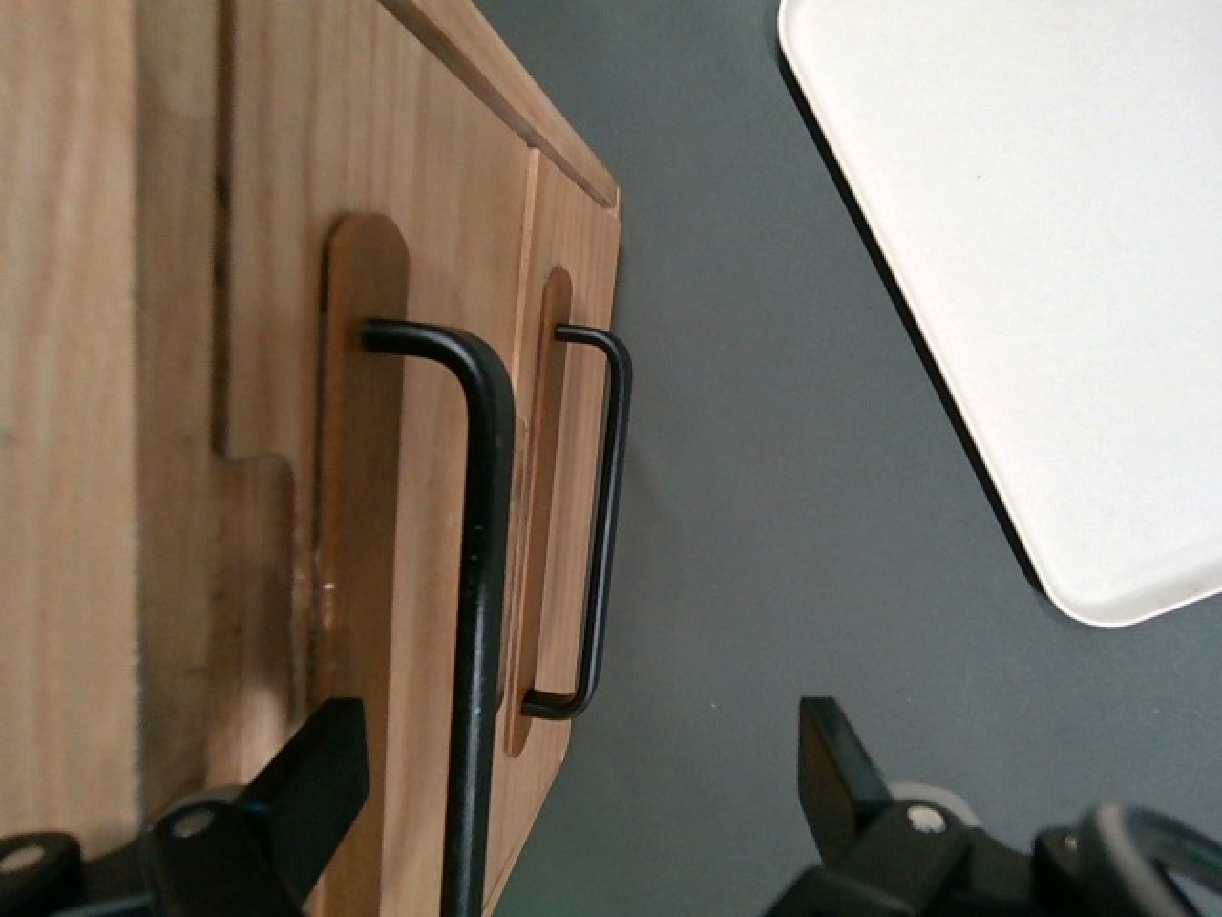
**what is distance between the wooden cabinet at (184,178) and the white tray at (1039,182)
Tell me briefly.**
15.6 inches or so.

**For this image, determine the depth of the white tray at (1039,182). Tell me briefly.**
Maybe 14.6 inches.

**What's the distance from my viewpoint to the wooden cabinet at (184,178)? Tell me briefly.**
4.2 inches from the camera.

